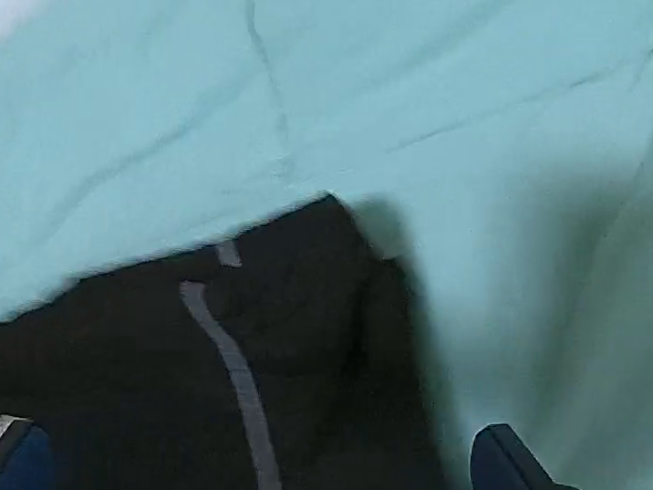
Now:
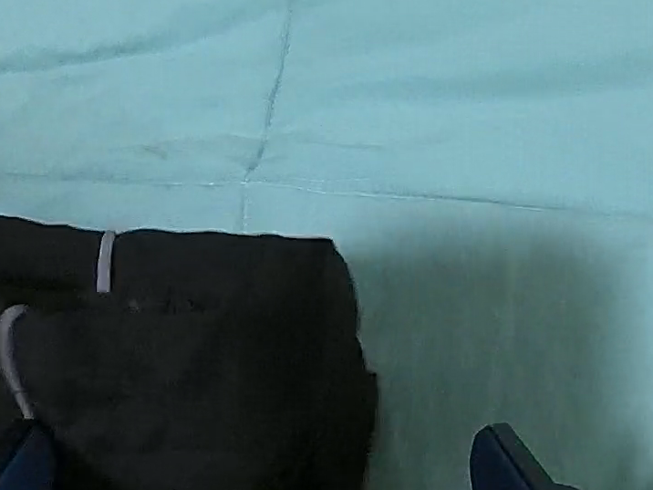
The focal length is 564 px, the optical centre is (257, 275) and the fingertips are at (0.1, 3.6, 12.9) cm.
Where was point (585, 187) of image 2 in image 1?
[499, 92]
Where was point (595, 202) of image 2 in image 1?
[508, 98]
